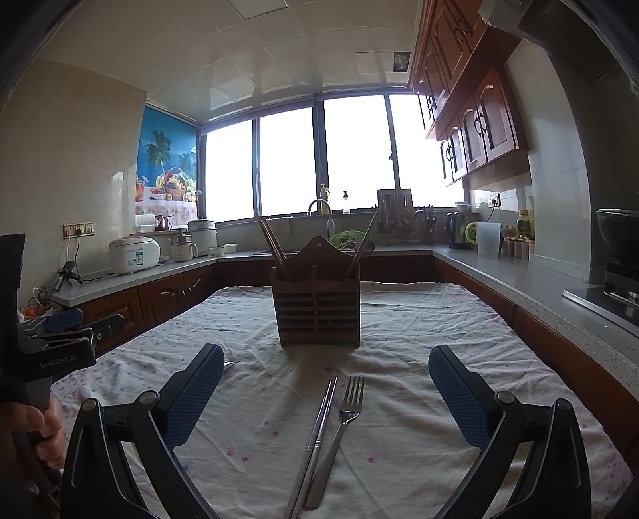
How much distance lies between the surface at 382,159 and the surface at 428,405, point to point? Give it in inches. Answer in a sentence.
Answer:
Taking depth into account, the surface at 382,159 and the surface at 428,405 are 84.1 inches apart.
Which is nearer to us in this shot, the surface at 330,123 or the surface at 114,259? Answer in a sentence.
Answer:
For the surface at 330,123 versus the surface at 114,259, closer to the camera is the surface at 114,259.
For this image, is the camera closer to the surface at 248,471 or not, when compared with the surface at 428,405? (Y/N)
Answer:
Y
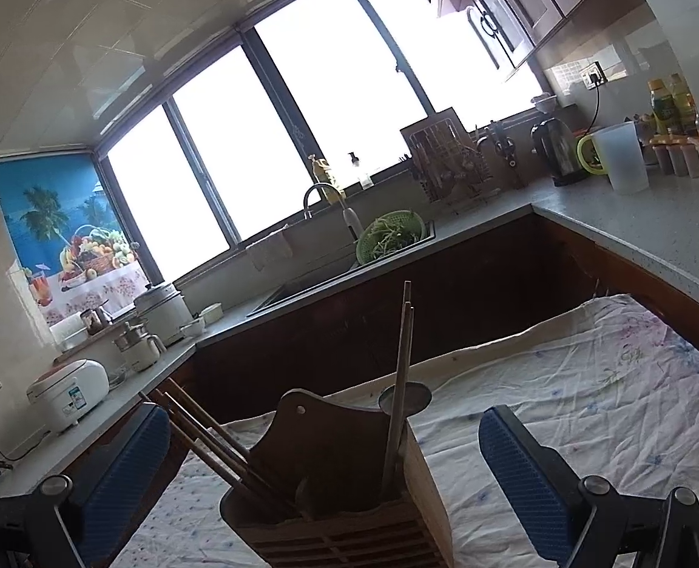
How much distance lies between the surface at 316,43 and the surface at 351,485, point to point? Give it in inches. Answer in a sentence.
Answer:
Taking depth into account, the surface at 316,43 and the surface at 351,485 are 82.3 inches apart.
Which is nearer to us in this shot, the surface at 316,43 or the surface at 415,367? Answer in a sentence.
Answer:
For the surface at 316,43 versus the surface at 415,367, closer to the camera is the surface at 415,367.
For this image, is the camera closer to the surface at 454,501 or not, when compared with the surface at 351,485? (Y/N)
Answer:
N
